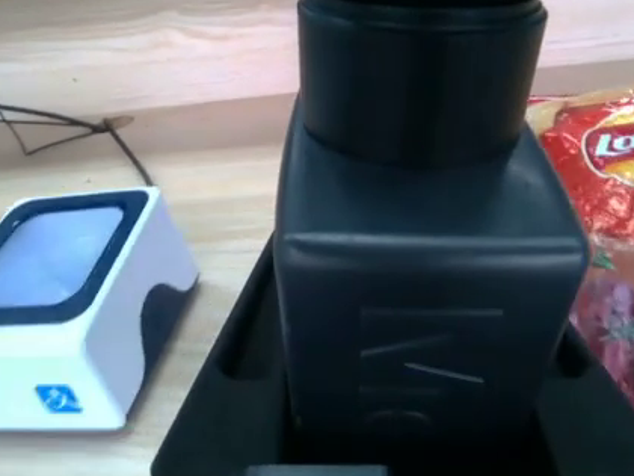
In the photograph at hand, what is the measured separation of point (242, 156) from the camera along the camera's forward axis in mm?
462

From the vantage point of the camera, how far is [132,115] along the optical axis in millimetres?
607

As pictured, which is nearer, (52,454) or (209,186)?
(52,454)

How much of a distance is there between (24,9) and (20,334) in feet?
1.62

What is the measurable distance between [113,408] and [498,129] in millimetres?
216

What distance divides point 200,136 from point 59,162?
0.489ft

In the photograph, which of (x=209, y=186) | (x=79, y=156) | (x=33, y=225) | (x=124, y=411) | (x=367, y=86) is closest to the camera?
(x=367, y=86)

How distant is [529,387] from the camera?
6.5cm

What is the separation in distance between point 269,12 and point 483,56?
517mm

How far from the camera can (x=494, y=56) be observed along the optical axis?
5.7 centimetres

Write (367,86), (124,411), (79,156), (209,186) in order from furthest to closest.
(79,156), (209,186), (124,411), (367,86)

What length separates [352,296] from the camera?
0.06m

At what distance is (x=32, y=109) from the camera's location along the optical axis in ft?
1.98

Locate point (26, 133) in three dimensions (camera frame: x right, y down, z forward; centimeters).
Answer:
(-34.2, -12.2, 61.0)

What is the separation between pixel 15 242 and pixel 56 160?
29.9cm

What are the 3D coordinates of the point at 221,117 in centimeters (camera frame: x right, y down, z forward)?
(-10.3, -12.9, 54.7)

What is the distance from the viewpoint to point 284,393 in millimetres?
78

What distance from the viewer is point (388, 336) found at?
0.06 meters

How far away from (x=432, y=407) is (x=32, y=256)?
0.25m

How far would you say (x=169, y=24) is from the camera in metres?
0.55

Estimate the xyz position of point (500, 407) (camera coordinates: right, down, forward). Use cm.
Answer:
(2.6, 2.4, 6.7)

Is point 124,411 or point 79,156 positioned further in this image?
point 79,156

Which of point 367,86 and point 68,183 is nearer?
point 367,86
